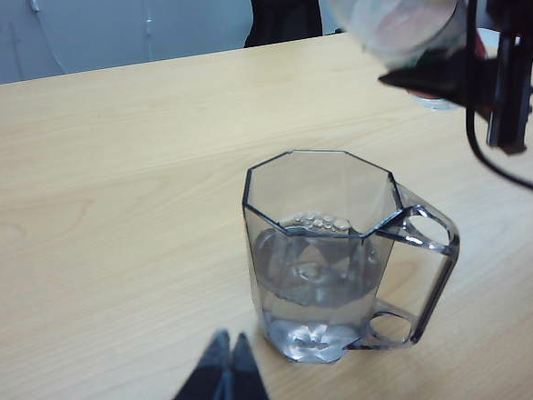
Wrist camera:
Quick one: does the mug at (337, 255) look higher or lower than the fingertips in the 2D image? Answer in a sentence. In the 2D image, the mug at (337, 255) appears higher than the fingertips.
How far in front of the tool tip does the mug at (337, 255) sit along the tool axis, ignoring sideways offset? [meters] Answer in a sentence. Projected onto the approach axis, the distance from the fingertips to the mug at (337, 255) comes to 0.083m.
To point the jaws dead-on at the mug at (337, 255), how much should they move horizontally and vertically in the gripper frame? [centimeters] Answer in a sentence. In the tool frame, pointing the fingers straight at the mug at (337, 255) calls for a shift of 3.8cm right and 3.9cm down.
